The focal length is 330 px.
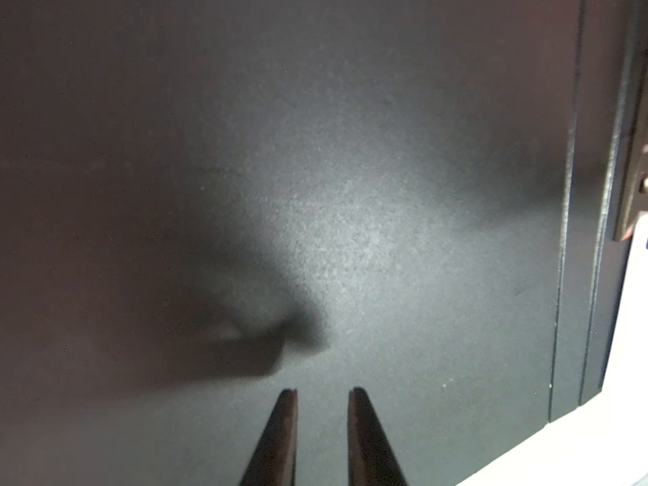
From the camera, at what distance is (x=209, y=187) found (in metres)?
0.074

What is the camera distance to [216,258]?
8.1 centimetres

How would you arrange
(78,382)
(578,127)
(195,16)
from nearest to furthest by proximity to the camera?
1. (195,16)
2. (78,382)
3. (578,127)

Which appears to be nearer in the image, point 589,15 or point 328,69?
point 328,69

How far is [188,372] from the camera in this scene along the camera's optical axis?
9.2 cm

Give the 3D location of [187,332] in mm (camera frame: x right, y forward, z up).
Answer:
(-35, 87, -21)

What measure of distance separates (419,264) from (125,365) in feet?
0.283

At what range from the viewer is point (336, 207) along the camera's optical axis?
0.288 feet

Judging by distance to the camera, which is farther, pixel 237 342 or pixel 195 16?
pixel 237 342

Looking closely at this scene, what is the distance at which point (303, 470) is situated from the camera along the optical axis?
0.128 meters

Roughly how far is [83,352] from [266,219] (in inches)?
2.04

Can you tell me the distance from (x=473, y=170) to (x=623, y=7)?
62 millimetres

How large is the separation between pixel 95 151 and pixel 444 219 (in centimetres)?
9.1

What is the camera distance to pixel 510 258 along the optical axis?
0.406 ft

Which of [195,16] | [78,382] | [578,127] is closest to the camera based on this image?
[195,16]

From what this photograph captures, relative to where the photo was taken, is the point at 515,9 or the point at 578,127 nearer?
the point at 515,9

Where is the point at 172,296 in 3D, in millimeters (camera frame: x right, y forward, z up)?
(-37, 81, -12)

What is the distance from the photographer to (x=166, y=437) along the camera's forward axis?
0.098 meters

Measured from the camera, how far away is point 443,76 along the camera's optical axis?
0.083 metres

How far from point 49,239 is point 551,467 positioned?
0.292 m

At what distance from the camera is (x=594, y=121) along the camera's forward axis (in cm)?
11.1

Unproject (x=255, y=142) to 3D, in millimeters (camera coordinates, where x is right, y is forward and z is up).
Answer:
(-15, 73, 21)

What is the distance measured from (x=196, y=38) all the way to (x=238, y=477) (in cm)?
12.4
